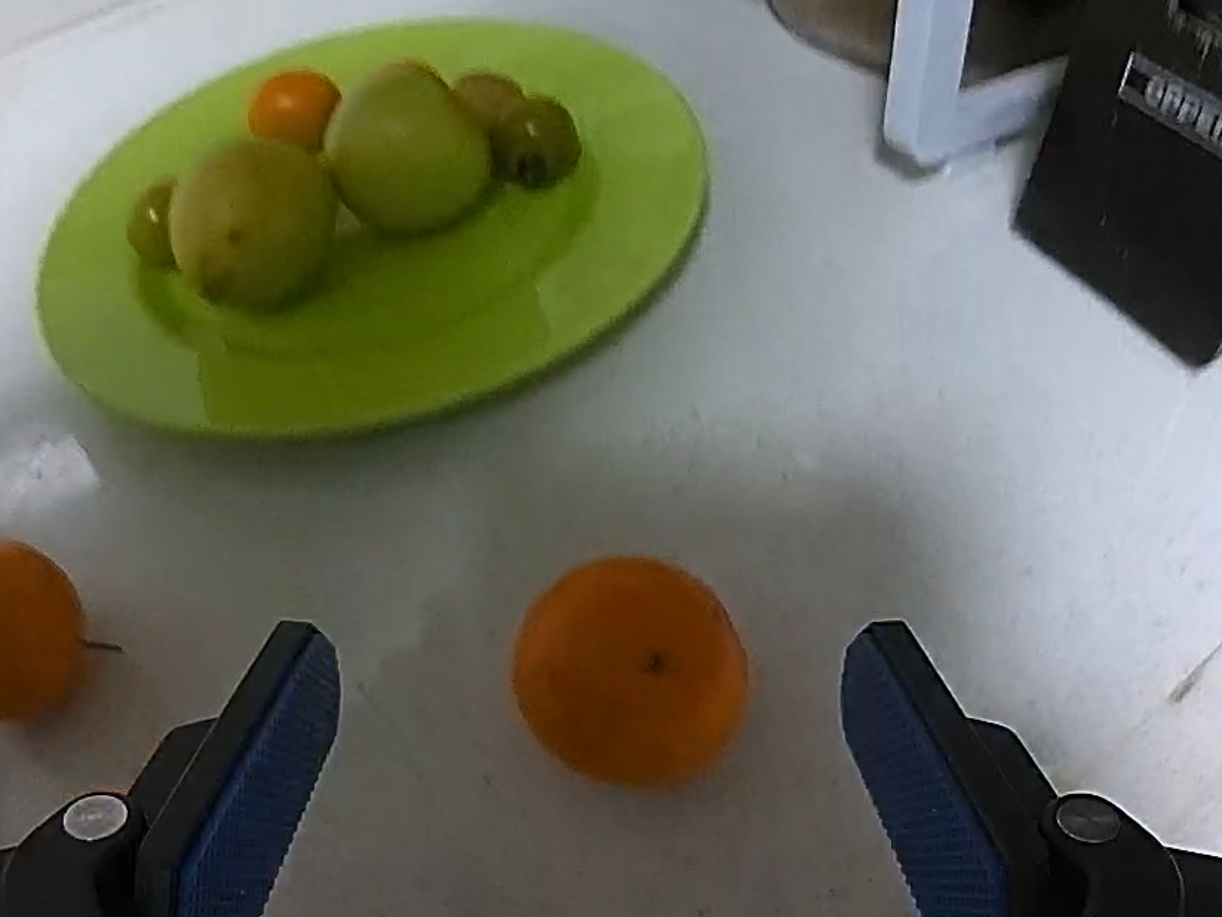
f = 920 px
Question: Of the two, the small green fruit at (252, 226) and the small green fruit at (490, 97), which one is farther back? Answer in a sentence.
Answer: For the small green fruit at (252, 226) versus the small green fruit at (490, 97), the deeper object is the small green fruit at (490, 97).

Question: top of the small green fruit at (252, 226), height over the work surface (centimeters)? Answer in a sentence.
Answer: Measured up from the work surface, the highest point of the small green fruit at (252, 226) is at 5.0 centimeters.

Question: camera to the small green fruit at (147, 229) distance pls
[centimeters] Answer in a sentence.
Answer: From the look of it, the small green fruit at (147, 229) is 26.1 centimeters from the camera.

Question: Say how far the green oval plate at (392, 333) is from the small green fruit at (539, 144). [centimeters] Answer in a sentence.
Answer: Between the green oval plate at (392, 333) and the small green fruit at (539, 144), the distance is 7.7 centimeters.

